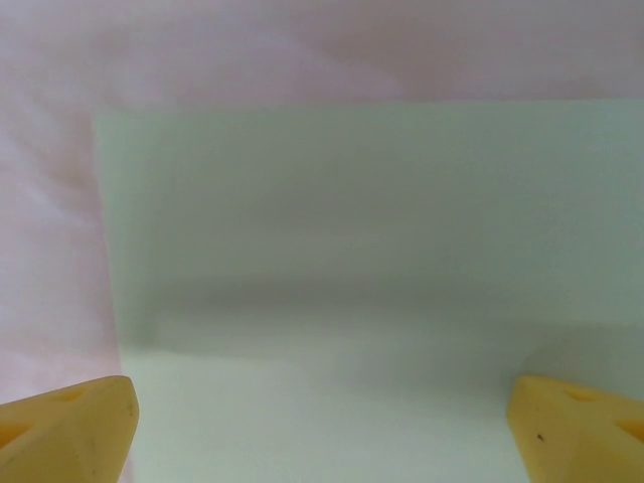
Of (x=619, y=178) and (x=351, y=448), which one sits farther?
(x=351, y=448)

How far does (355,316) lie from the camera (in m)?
0.095

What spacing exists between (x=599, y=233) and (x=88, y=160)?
11.9 centimetres

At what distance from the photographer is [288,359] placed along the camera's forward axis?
10.1 centimetres

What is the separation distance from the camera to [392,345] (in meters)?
0.096

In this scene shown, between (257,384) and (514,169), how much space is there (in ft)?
0.265

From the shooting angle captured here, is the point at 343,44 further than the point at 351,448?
No

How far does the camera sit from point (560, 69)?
0.256 feet

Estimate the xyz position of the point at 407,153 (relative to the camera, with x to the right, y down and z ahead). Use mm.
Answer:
(18, -20, 86)

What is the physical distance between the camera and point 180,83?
9.0 cm

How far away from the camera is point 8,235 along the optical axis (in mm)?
105

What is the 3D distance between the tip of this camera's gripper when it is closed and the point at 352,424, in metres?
0.016

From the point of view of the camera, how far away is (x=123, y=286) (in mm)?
103

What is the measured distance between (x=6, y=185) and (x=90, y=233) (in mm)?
26

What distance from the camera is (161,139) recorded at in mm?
93

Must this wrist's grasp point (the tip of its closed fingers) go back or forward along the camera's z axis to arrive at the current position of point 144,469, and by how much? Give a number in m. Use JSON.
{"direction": "forward", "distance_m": 0.022}

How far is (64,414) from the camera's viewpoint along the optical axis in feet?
0.234

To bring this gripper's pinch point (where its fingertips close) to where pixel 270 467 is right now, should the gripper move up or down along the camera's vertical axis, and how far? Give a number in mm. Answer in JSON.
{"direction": "down", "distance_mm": 26}

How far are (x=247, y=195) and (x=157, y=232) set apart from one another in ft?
0.084

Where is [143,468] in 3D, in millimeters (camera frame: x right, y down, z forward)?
(-53, 66, 116)

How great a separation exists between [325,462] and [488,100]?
98 millimetres

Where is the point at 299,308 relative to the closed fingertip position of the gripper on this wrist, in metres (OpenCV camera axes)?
(-0.006, -0.020, 0.004)

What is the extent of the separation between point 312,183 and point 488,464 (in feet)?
0.271

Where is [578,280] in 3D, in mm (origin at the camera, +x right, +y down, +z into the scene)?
(56, 8, 86)
